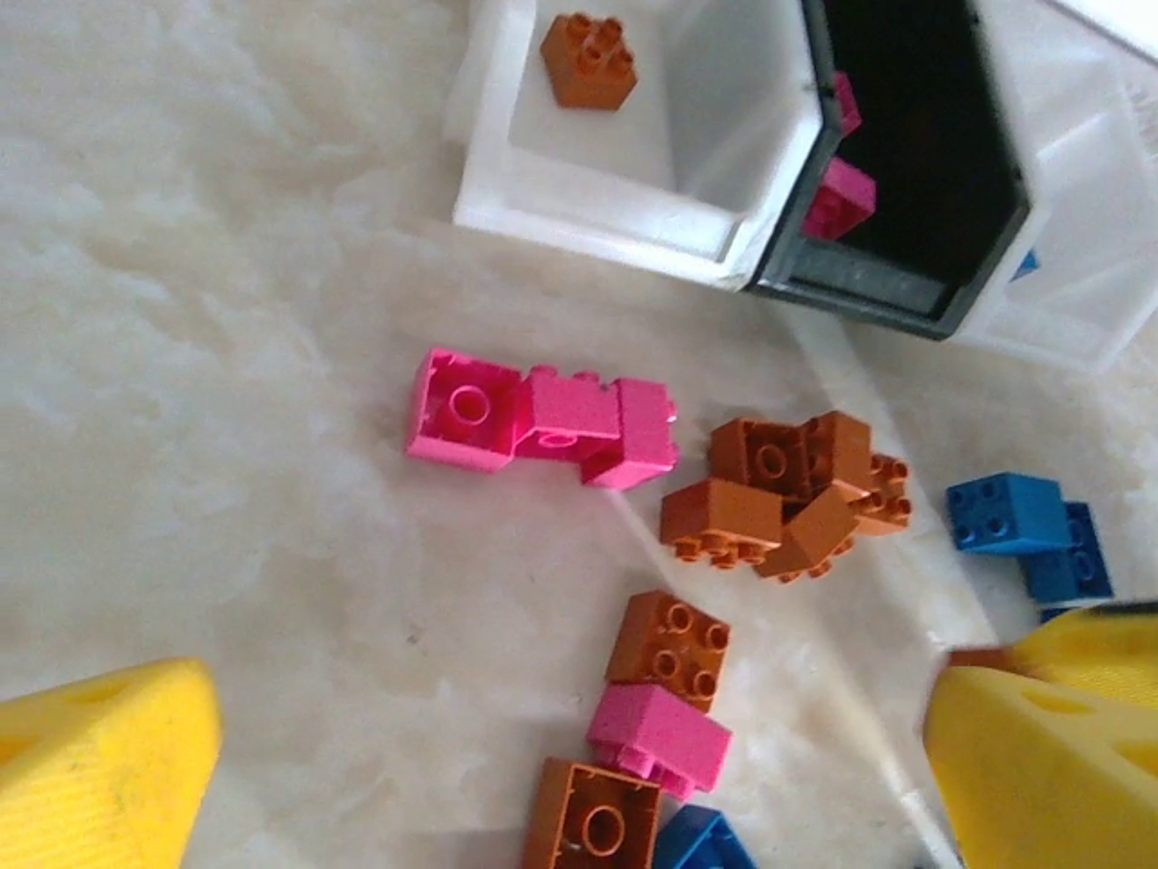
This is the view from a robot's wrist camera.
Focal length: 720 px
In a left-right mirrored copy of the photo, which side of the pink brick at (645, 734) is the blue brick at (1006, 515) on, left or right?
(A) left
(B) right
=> (A)
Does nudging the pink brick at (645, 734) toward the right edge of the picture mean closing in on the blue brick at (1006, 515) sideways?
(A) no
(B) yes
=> (B)
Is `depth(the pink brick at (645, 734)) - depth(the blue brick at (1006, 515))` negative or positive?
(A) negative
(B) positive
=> (A)
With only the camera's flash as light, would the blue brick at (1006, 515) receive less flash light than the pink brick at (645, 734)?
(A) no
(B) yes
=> (B)
